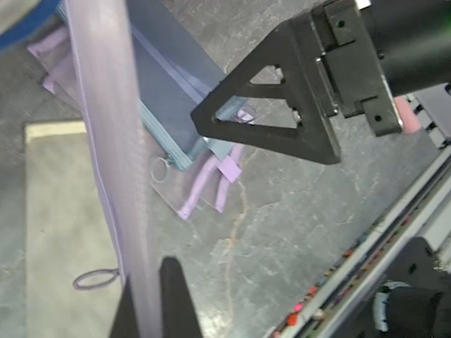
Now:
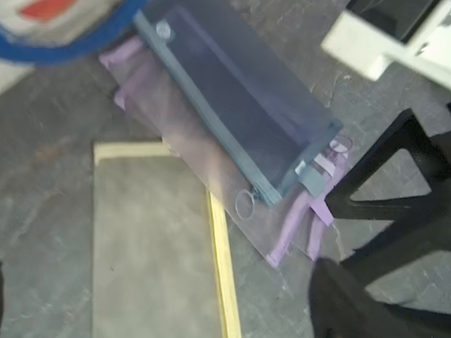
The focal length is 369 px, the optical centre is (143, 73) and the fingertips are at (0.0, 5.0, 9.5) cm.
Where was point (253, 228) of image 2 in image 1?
[167, 188]
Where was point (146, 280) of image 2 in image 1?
[73, 238]
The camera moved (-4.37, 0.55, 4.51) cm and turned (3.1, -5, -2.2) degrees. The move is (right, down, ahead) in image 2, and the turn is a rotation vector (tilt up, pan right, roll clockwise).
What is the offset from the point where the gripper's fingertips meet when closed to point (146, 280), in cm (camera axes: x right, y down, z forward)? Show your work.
Same point in image 1: (73, 238)
Lens distortion: small
Without the rotation = (73, 238) rotated by (-3.1, 5, 2.2) degrees = (98, 258)
Parallax in x = 98 - 146 = -48 px
Pixels from centre = 98 - 143 = -45 px
Depth = (focal length × move right - pixels from centre × move ahead) / parallax = (369 × (-4.37) - (-45) × 4.51) / (-48) = (-1612.53 - (-202.95)) / (-48) = -1409.58 / (-48) = 29.4 cm
Right of the camera ≈ 0.2 cm
Down from the camera ≈ 15.5 cm
From the fingertips = (right, down, depth) - fingertips = (0.2, 15.5, 29.4) - (0.0, 5.0, 9.5) = (0.2, 10.5, 19.9) cm
If I closed now, would that point be between the fingertips? no
